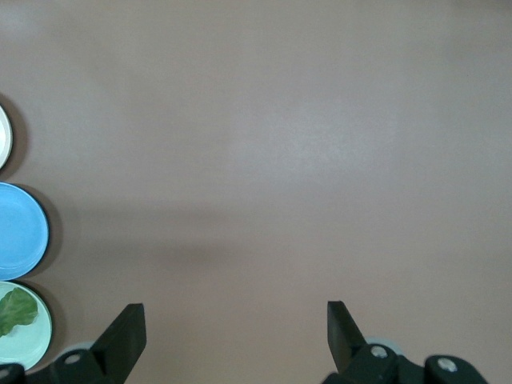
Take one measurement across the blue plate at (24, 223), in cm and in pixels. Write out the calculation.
Actual size: about 16.6 cm
Opposite edges: (24, 191), (24, 273)
Size in the image = 273 - 191 = 82 px
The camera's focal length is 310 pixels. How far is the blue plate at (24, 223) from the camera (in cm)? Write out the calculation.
Depth = focal length * actual size / size in the image = 310 * 16.6 / 82 = 62.8 cm
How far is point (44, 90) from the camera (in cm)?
61.7
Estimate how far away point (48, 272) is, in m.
0.646
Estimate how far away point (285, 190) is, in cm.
63.3
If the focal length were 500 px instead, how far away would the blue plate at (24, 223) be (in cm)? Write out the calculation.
Depth = focal length * actual size / size in the image = 500 * 16.6 / 82 = 101.2 cm
